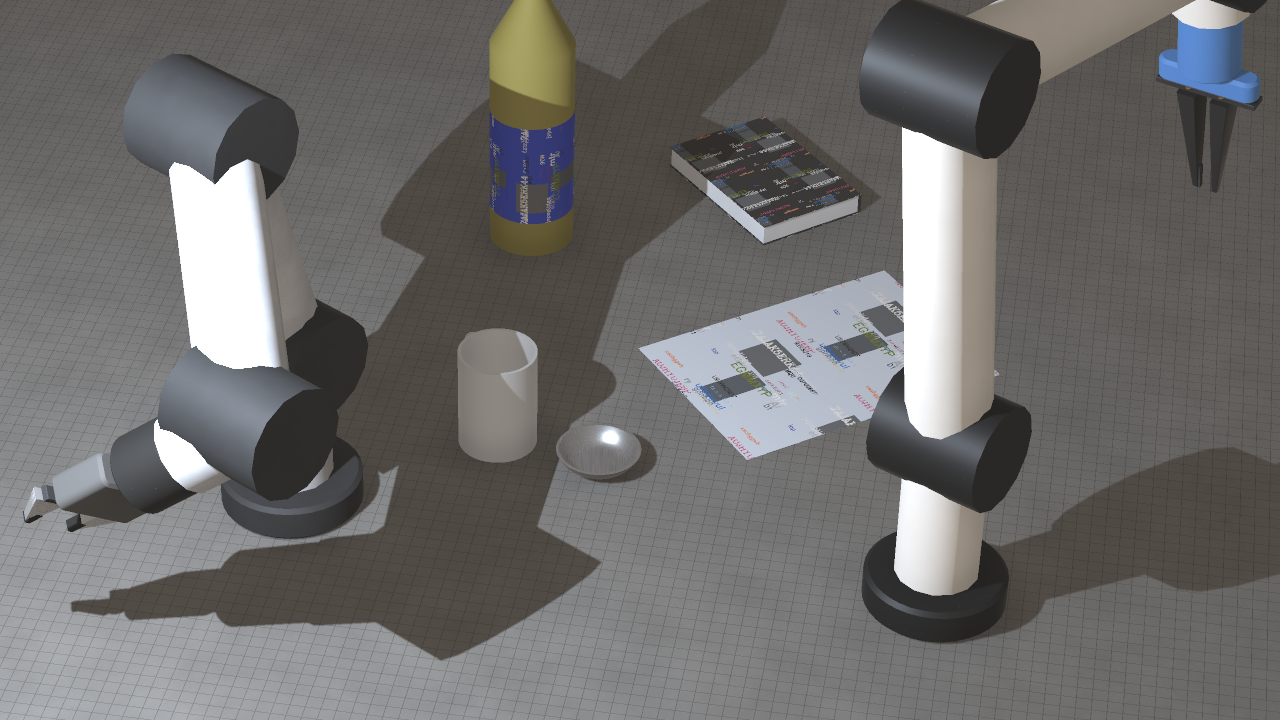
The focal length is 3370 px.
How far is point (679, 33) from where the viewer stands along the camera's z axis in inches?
153.93

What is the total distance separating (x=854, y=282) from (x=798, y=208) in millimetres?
119

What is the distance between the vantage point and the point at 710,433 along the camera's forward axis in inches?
129.36

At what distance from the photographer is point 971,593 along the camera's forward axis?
9.981 feet

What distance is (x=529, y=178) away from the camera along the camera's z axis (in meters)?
3.473

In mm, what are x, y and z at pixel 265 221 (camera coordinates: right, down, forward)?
(-316, -117, 2846)

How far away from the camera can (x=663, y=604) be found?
121.02 inches

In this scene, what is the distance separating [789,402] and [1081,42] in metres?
0.641

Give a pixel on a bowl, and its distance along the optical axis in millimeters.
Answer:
(598, 450), 3253 millimeters

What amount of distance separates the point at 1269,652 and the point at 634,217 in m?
0.899

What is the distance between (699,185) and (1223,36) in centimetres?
71.2

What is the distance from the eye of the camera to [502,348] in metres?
3.251

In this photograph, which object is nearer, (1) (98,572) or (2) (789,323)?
(1) (98,572)

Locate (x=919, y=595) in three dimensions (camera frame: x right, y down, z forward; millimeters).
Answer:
(252, 212, 3038)

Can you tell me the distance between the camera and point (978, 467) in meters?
2.918

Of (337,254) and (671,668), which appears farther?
(337,254)

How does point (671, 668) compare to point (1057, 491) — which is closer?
point (671, 668)

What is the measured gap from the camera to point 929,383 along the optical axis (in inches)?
113.94
